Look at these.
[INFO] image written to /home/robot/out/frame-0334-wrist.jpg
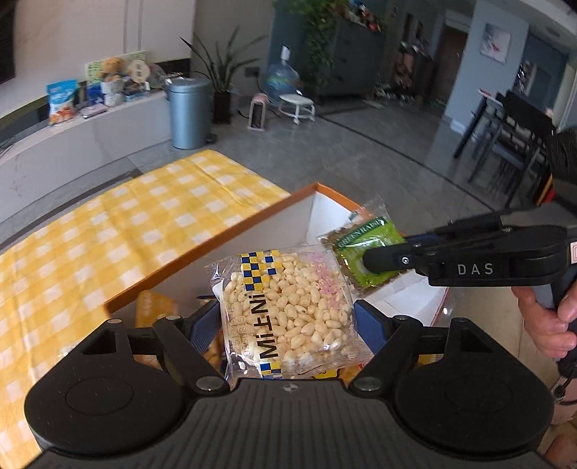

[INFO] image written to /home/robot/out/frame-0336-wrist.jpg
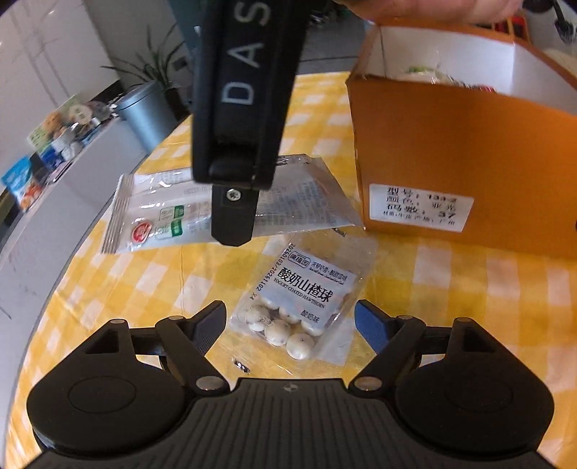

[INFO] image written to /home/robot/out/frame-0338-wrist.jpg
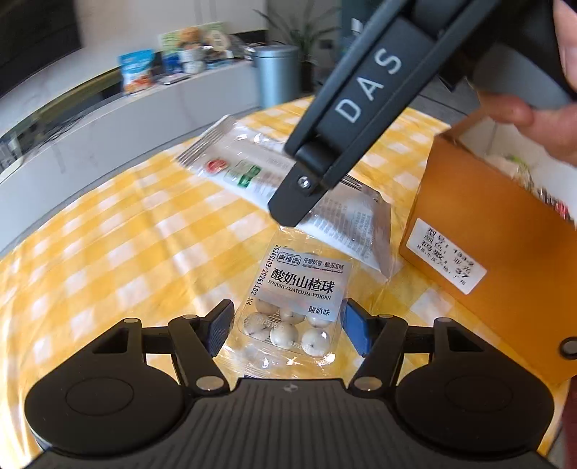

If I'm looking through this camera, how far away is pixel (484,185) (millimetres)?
Approximately 114 millimeters.
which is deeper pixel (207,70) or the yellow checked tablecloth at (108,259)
Pixel (207,70).
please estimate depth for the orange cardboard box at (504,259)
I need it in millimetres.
Approximately 121 millimeters.
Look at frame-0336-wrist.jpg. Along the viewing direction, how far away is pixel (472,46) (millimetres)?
Approximately 224 millimeters.
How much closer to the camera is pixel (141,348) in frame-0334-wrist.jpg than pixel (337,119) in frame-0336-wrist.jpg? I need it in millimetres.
189 millimeters.
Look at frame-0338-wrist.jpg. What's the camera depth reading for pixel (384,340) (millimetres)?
Approximately 79 millimeters.
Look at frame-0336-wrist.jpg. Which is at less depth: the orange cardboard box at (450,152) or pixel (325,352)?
The orange cardboard box at (450,152).
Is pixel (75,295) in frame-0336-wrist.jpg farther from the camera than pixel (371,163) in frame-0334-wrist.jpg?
No.
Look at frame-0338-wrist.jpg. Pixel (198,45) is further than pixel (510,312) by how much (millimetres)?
Approximately 1014 millimeters.
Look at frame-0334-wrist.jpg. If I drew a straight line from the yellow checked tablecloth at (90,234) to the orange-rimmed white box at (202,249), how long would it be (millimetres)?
Approximately 269 millimeters.
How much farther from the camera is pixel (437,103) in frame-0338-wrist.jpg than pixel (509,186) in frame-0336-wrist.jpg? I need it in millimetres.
1566 millimeters.
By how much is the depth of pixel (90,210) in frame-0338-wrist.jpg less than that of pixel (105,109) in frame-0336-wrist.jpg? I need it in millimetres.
911 millimeters.
